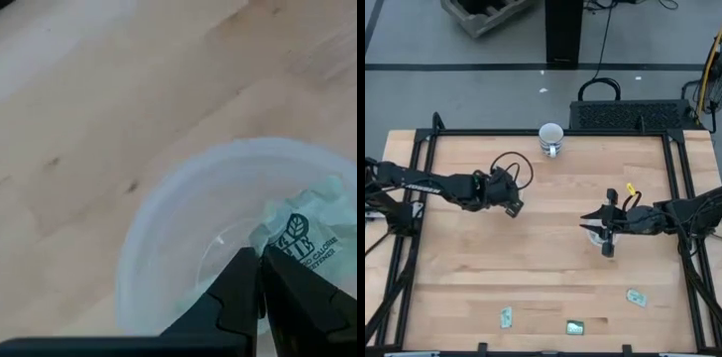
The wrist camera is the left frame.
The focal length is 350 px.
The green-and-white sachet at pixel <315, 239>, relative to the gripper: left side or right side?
Right

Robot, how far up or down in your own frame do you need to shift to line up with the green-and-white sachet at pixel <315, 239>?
Up by 0.5 centimetres

